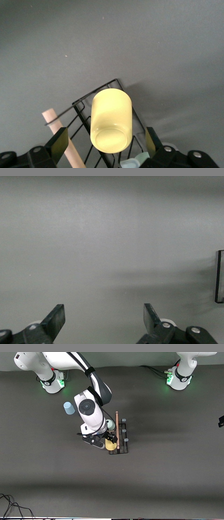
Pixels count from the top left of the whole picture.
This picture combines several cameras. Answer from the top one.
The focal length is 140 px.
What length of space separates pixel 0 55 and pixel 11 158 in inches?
14.93

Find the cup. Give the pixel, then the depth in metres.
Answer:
[111, 119], 0.182 metres

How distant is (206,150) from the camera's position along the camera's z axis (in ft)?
1.028

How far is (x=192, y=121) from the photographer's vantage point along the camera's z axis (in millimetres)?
309

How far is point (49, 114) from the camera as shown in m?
0.167

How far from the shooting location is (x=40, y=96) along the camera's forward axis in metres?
0.364

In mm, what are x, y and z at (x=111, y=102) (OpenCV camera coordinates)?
(-2, 27, 202)

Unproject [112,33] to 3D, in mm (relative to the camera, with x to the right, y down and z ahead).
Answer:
(-2, -116, 309)

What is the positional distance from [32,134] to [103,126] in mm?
316

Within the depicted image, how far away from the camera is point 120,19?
301 mm

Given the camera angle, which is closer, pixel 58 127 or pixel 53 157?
pixel 53 157

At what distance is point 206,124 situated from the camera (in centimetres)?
30.5

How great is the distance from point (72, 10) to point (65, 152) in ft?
0.983

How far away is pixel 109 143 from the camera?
0.185 metres

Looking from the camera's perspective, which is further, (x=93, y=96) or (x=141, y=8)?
(x=93, y=96)

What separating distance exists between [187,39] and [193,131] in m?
0.208

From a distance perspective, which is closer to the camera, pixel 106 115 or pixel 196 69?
pixel 106 115

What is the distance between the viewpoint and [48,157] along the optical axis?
0.094 m
